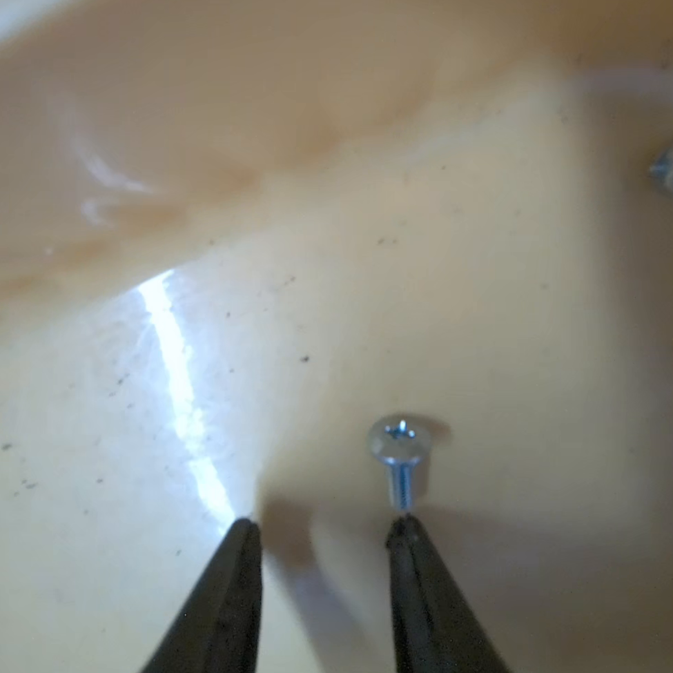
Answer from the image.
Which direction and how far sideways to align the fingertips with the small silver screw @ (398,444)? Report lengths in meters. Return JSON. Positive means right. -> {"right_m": 0.016}
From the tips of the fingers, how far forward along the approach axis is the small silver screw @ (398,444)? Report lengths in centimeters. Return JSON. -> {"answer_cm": 0.9}
